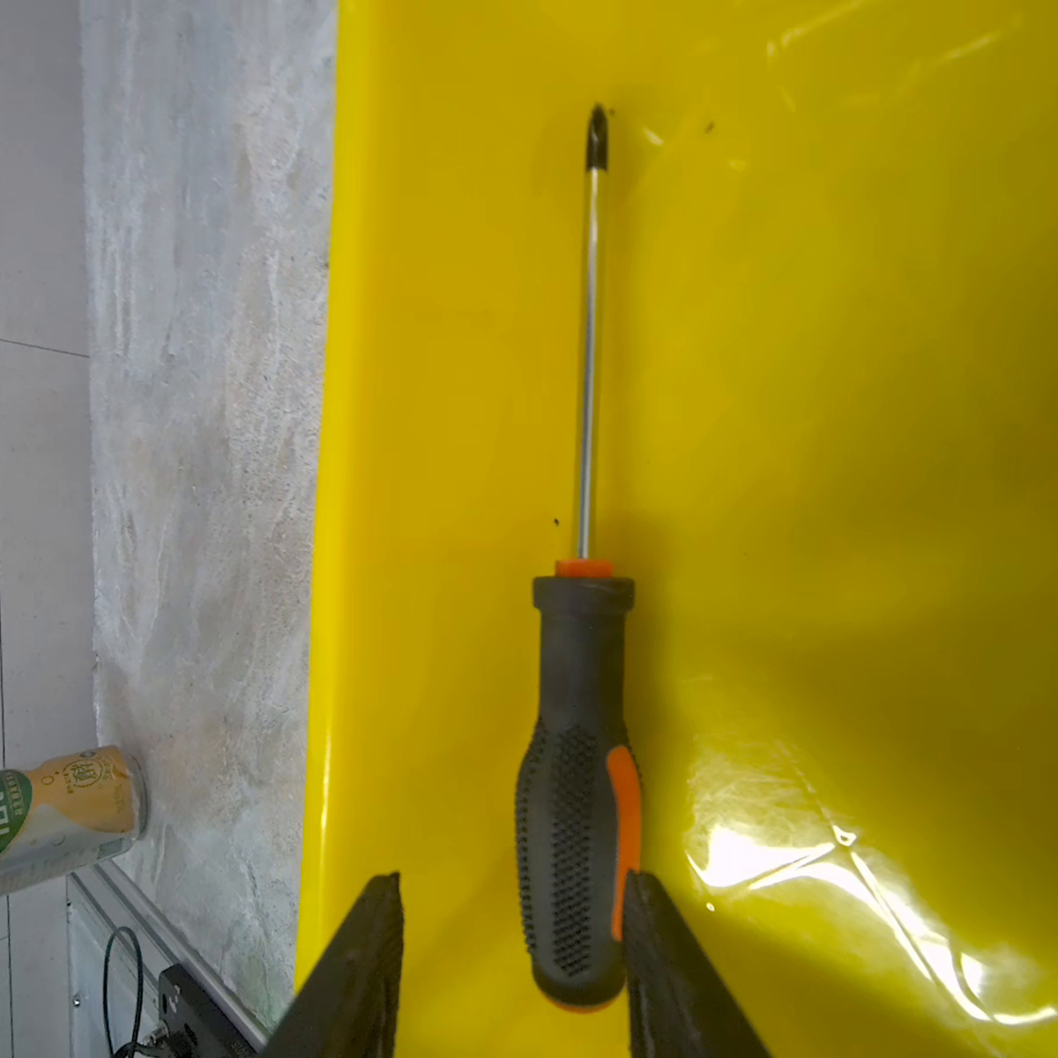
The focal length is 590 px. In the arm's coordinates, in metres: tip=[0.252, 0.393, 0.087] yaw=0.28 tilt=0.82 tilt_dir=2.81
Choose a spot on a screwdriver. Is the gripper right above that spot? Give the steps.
Screwdriver: pixel (580, 732)
Going straight down, the gripper lands at: (651, 800)
Gap right in the image ≈ -0.012 m
Gap up in the image ≈ 0.014 m
Image right, in the arm's axes = (cos(yaw), sin(yaw)) = (cos(0.28), sin(0.28)) = (0.961, 0.276)
Image up, in the arm's axes = (-sin(yaw), cos(yaw)) = (-0.276, 0.961)
Move = gap right * image right + gap up * image up = -0.012 * (0.961, 0.276) + 0.014 * (-0.276, 0.961) = (-0.015, 0.010) m
New position = tip + move = (0.252, 0.393) + (-0.015, 0.010) = (0.237, 0.403) m
Length of the move = sqrt((-0.015)^2 + 0.010^2) = 0.018 m
Lined up (within 0.02 m)? 0.018 < 0.02, so yes
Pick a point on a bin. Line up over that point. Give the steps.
Bin: pixel (978, 413)
Going straight down, the gripper lands at: (651, 800)
Gap right in the image ≈ 0.052 m
Gap up in the image ≈ 0.072 m
Image right, in the arm's axes = (cos(yaw), sin(yaw)) = (cos(0.28), sin(0.28)) = (0.961, 0.276)
Image up, in the arm's axes = (-sin(yaw), cos(yaw)) = (-0.276, 0.961)
Move = gap right * image right + gap up * image up = 0.052 * (0.961, 0.276) + 0.072 * (-0.276, 0.961) = (0.030, 0.084) m
New position = tip + move = (0.252, 0.393) + (0.030, 0.084) = (0.282, 0.477) m
Length of the move = sqrt(0.030^2 + 0.084^2) = 0.089 m
Already lined up (within 0.02 m)? 0.089 >= 0.02, so no
